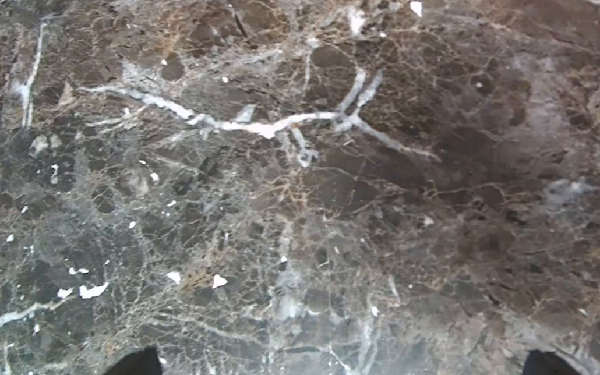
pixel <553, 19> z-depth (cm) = 15.7
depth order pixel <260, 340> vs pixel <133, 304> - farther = pixel <133, 304>
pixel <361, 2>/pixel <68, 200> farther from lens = pixel <68, 200>
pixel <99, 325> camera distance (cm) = 24.5
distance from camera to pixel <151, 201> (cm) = 23.8
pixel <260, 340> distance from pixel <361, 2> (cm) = 16.7
